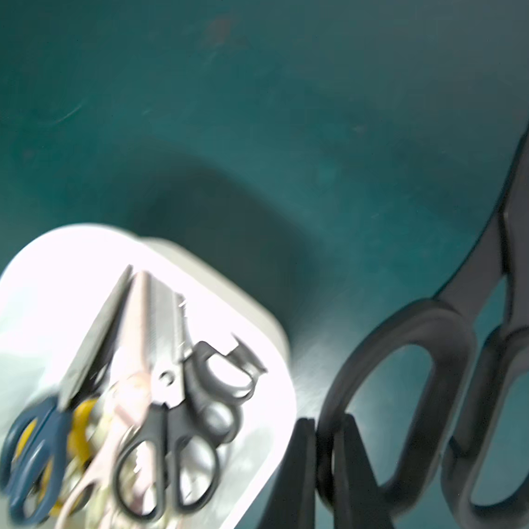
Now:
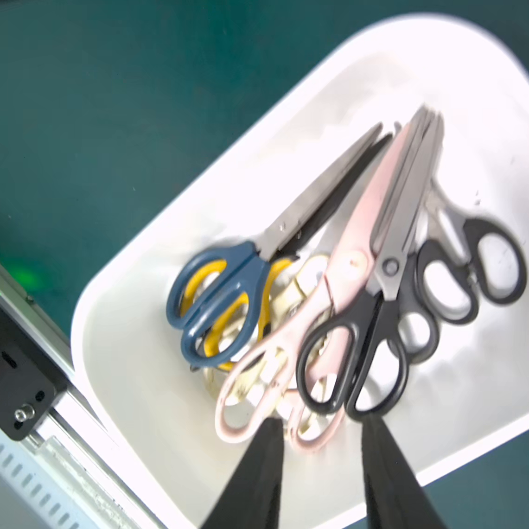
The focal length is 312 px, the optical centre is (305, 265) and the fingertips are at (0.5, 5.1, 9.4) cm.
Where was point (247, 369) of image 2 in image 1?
[75, 511]
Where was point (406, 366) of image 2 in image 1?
[218, 450]
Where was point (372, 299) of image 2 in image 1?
[160, 410]
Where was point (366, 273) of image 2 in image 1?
[149, 390]
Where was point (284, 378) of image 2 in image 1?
[109, 504]
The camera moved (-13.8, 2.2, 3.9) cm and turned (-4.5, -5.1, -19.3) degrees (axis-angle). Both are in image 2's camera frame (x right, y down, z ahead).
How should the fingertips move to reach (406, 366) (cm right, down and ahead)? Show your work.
Match in image 1: (218, 450)
Lens distortion: small
With the camera's turn undone = (218, 450) rotated by (4.5, 5.1, 19.3) degrees = (201, 383)
Shift in x = 201 - 406 = -205 px
Pixels from centre = 201 - 305 = -104 px
Depth = (focal length × move right - pixels from centre × move ahead) / shift = (312 × (-13.8) - (-104) × 3.9) / (-205) = (-4305.6 - (-405.6)) / (-205) = -3900 / (-205) = 19.0 cm
Right of the camera ≈ 6.2 cm
Down from the camera ≈ 5.7 cm
Offset = (right, down, depth) - fingertips = (6.2, 5.7, 19.0) - (0.5, 5.1, 9.4) = (5.7, 0.6, 9.6) cm
Would the fingertips close on that exact spot? no
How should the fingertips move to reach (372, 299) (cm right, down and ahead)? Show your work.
Match in image 1: (160, 410)
Lens distortion: small
With the camera's turn undone = (160, 410) rotated by (4.5, 5.1, 19.3) degrees = (163, 329)
Shift in x = 163 - 372 = -209 px
Pixels from centre = 163 - 305 = -142 px
Depth = (focal length × move right - pixels from centre × move ahead) / shift = (312 × (-13.8) - (-142) × 3.9) / (-209) = (-4305.6 - (-553.8)) / (-209) = -3751.8 / (-209) = 18.0 cm
Right of the camera ≈ 3.9 cm
Down from the camera ≈ 1.8 cm
Offset = (right, down, depth) - fingertips = (3.9, 1.8, 18.0) - (0.5, 5.1, 9.4) = (3.4, -3.3, 8.6) cm
Would the fingertips close on that exact spot? no
